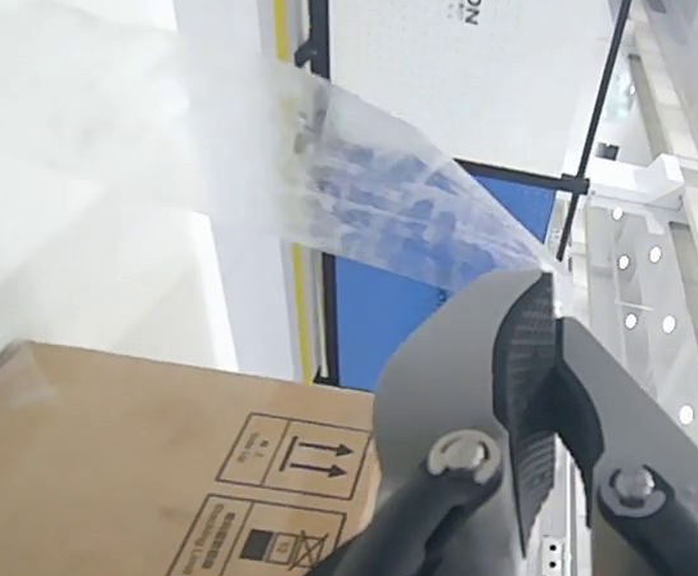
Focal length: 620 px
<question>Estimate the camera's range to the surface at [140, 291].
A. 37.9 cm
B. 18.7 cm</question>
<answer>A.</answer>
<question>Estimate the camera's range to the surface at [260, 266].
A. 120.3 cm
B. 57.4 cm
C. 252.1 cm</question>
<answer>C.</answer>
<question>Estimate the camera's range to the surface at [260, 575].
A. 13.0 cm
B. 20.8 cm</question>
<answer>B.</answer>
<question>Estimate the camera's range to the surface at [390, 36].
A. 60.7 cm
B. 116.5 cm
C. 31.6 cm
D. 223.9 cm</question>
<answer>D.</answer>
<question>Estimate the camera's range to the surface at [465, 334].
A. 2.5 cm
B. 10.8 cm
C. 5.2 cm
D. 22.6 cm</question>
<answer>B.</answer>
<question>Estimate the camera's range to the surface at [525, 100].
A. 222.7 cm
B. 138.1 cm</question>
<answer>A.</answer>
